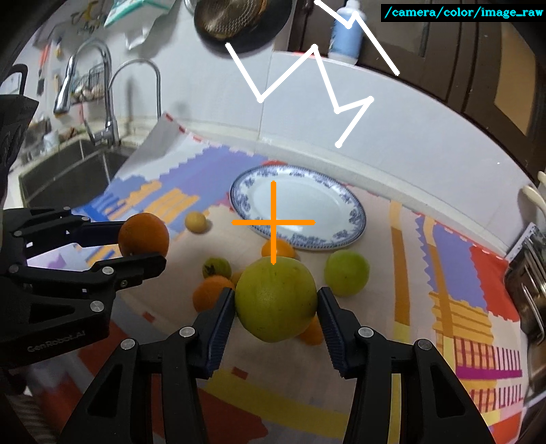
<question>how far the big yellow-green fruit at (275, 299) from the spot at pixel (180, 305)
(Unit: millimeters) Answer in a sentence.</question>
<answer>Going straight from the big yellow-green fruit at (275, 299) to the spot at pixel (180, 305) covers 128 mm.</answer>
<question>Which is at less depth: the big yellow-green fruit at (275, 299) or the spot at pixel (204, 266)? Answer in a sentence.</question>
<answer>Of the big yellow-green fruit at (275, 299) and the spot at pixel (204, 266), the one in front from the camera's view is the big yellow-green fruit at (275, 299).</answer>
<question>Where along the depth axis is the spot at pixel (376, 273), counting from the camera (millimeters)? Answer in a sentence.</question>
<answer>From the lens, the spot at pixel (376, 273) is about 251 mm away.</answer>
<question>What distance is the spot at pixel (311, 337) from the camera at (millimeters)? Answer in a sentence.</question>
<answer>The camera is separated from the spot at pixel (311, 337) by 161 mm.</answer>
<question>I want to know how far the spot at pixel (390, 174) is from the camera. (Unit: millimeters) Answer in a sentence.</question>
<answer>Relative to the camera, the spot at pixel (390, 174) sits at a depth of 367 mm.</answer>
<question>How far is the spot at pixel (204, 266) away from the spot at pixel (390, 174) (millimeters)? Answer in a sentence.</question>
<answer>The segment joining the spot at pixel (204, 266) and the spot at pixel (390, 174) has a length of 378 mm.</answer>
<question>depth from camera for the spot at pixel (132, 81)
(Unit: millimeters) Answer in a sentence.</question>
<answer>The spot at pixel (132, 81) appears at a camera distance of 418 mm.</answer>
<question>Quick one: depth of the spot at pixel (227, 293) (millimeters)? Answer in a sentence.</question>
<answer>Seen from the camera, the spot at pixel (227, 293) lies at a depth of 109 mm.</answer>
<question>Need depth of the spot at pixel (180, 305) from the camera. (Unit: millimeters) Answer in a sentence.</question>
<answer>From the lens, the spot at pixel (180, 305) is about 181 mm away.</answer>
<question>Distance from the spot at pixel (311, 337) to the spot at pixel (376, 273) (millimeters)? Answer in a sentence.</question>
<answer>Measured in 3D, the distance from the spot at pixel (376, 273) to the spot at pixel (311, 337) is 141 mm.</answer>
